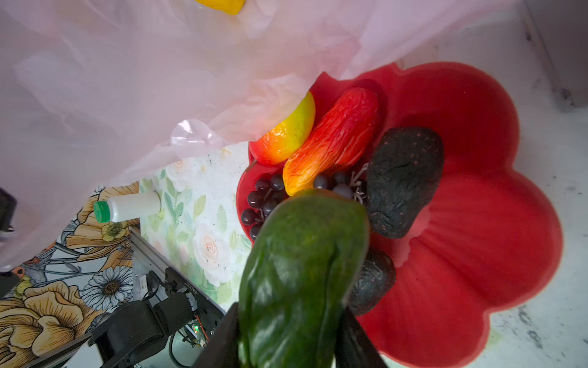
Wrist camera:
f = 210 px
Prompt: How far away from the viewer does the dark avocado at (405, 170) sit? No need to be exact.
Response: 0.14 m.

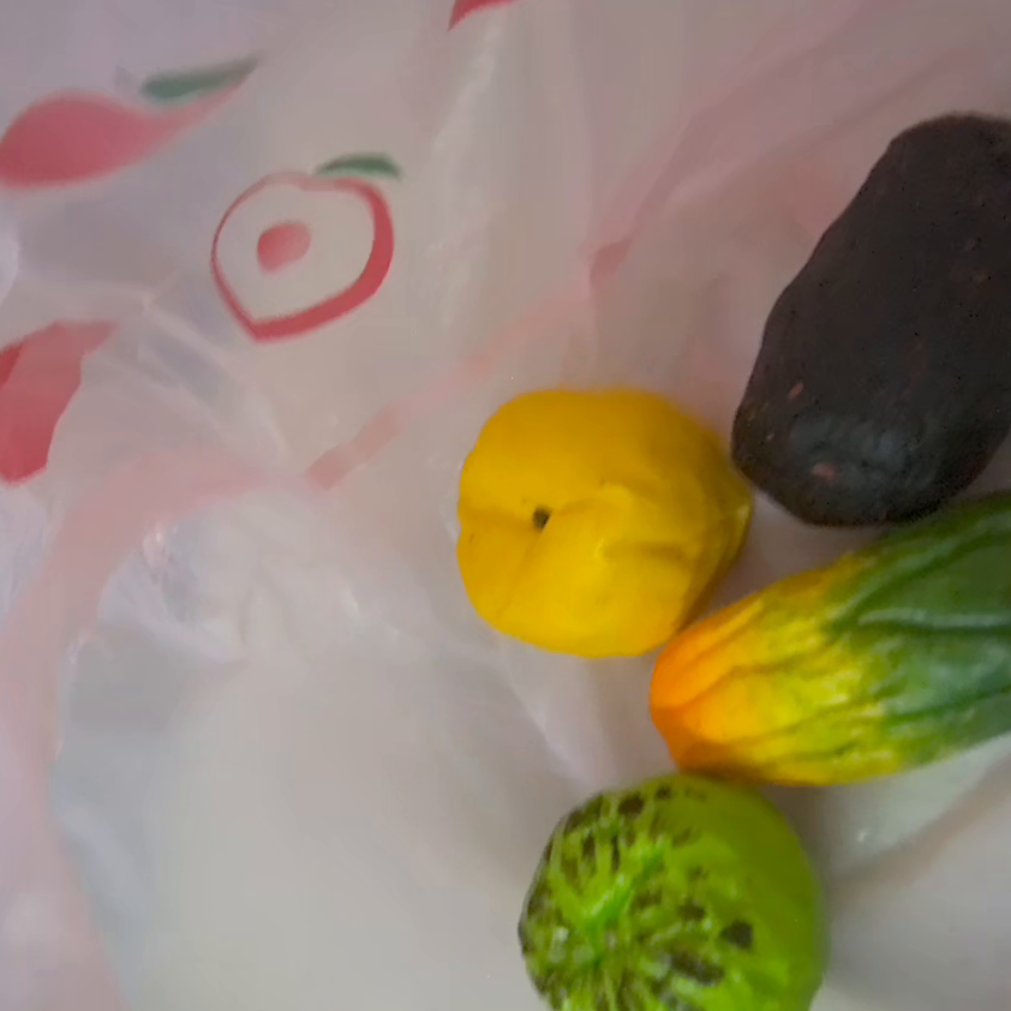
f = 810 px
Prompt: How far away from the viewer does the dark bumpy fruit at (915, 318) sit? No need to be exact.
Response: 0.16 m.

